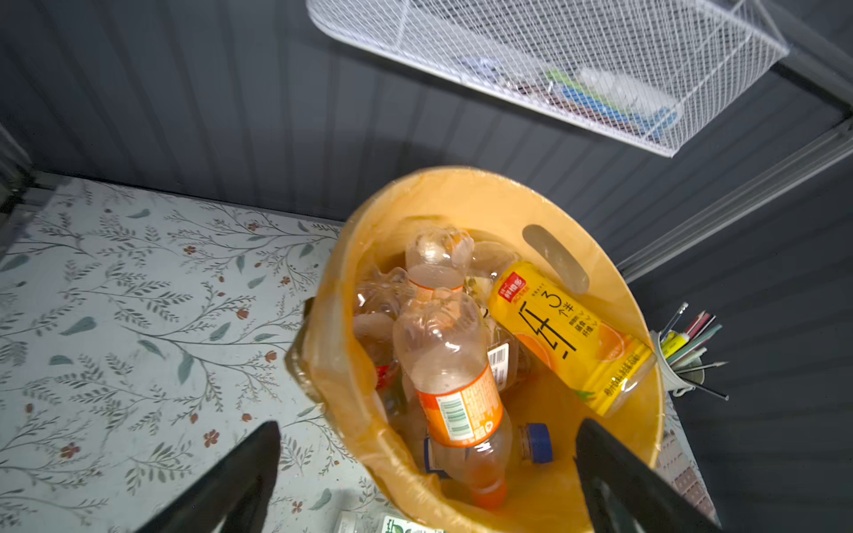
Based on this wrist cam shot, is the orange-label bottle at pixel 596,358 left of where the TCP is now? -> no
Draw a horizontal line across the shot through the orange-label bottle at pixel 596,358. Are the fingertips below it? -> yes
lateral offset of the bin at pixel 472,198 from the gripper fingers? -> right by 5.0 cm
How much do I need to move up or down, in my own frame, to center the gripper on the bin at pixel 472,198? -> up by 0.8 cm
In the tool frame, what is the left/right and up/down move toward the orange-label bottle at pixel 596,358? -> right by 12.8 cm, down by 6.8 cm
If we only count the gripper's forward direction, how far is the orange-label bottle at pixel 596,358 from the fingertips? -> 10.7 cm
